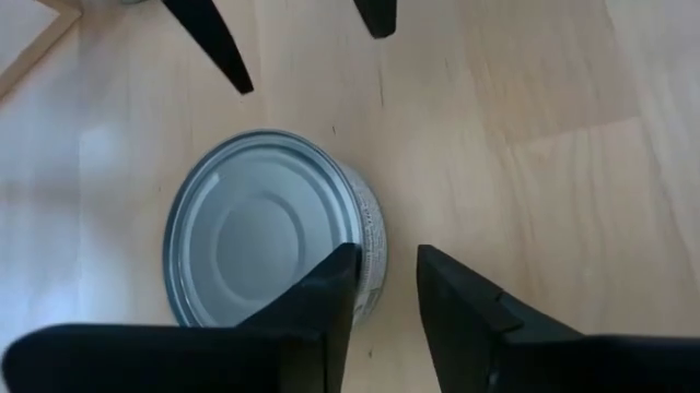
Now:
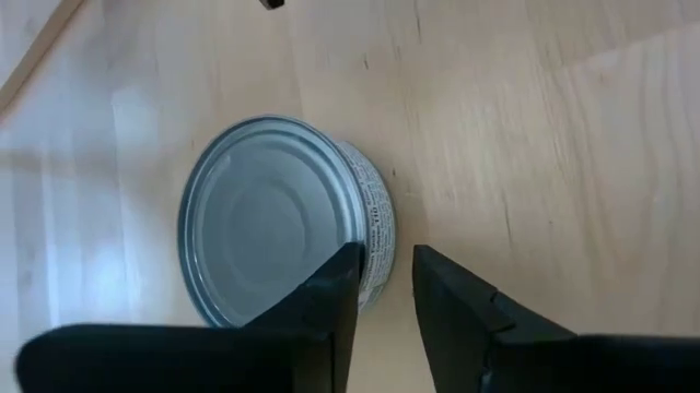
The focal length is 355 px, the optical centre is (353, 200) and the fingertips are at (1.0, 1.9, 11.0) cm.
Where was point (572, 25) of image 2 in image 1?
[514, 112]
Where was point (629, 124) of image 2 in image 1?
[562, 201]
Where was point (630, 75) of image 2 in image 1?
[562, 160]
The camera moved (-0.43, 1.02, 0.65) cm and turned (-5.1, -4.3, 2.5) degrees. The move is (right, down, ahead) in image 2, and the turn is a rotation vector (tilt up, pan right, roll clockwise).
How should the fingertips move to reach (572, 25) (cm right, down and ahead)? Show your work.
Match in image 1: (514, 112)
Lens distortion: small
Without the rotation = (514, 112) rotated by (5.1, 4.3, -2.5) degrees = (547, 65)
Shift in y = 65 - 25 = 40 px
Pixels from centre = 65 - 200 = -135 px
Depth = (focal length * move down - pixels from centre * move ahead) / shift = (355 * 1.02 - (-135) * 0.65) / 40 = (362.1 - (-87.75)) / 40 = 449.85 / 40 = 11.2 cm
Right of the camera = (x - centre x) * depth / focal length = (572 - 353) * 11.2 / 355 = 6.9 cm
Down from the camera = (y - centre y) * depth / focal length = (25 - 200) * 11.2 / 355 = -5.5 cm
From the fingertips = (right, down, depth) - fingertips = (6.9, -5.5, 11.2) - (1.0, 1.9, 11.0) = (5.9, -7.4, 0.2) cm
Between the fingers? no
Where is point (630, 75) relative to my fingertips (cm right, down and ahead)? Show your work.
Match in image 1: (562, 160)
Lens distortion: small
Without the rotation = (562, 160) rotated by (5.1, 4.3, -2.5) degrees = (601, 114)
Shift in y = 114 - 75 = 39 px
Pixels from centre = 114 - 200 = -86 px
Depth = (focal length * move down - pixels from centre * move ahead) / shift = (355 * 1.02 - (-86) * 0.65) / 39 = (362.1 - (-55.9)) / 39 = 418 / 39 = 10.7 cm
Right of the camera ~ 8.5 cm
Down from the camera ~ -3.8 cm
From the fingertips = (right, down, depth) - fingertips = (8.5, -3.8, 10.7) - (1.0, 1.9, 11.0) = (7.5, -5.7, -0.3) cm
Between the fingers? no
